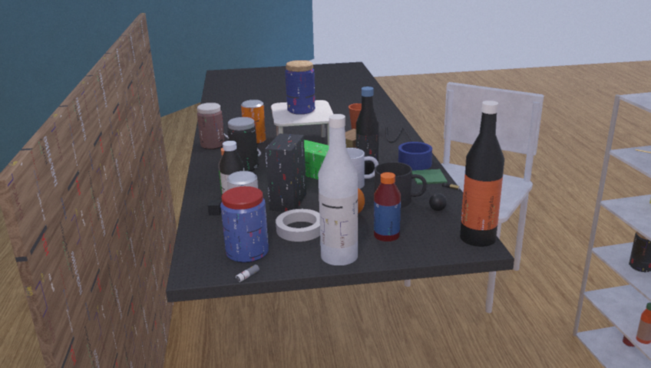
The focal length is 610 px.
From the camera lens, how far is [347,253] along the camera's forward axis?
1.224 meters

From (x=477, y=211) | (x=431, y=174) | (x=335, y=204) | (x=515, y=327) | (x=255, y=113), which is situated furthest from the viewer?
(x=515, y=327)

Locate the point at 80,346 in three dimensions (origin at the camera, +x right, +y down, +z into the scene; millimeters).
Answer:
(-542, 361, 1359)

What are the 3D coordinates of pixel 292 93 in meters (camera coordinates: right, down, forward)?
(-0.092, -0.256, 1.724)

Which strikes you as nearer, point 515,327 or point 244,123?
point 244,123

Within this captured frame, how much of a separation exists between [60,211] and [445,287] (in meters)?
1.892

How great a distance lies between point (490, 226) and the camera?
4.151 ft

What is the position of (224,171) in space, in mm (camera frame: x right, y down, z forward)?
(-231, -29, 1406)

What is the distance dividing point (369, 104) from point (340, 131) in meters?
0.437

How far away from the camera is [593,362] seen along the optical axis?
7.581 feet

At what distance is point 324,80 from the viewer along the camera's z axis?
8.152 feet

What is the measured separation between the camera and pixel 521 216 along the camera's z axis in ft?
9.079

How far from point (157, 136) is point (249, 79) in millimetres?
481

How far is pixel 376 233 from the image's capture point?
131.8 centimetres

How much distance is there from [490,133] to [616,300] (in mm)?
1458

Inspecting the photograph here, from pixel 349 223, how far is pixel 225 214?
0.246 meters

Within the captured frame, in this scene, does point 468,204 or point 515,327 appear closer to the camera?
point 468,204

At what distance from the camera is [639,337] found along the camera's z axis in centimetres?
209.2

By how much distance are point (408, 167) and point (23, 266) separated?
0.849m

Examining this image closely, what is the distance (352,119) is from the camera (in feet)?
6.142

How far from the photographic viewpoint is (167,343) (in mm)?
2470

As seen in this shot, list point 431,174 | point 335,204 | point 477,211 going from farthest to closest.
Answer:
point 431,174
point 477,211
point 335,204

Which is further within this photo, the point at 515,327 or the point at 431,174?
the point at 515,327
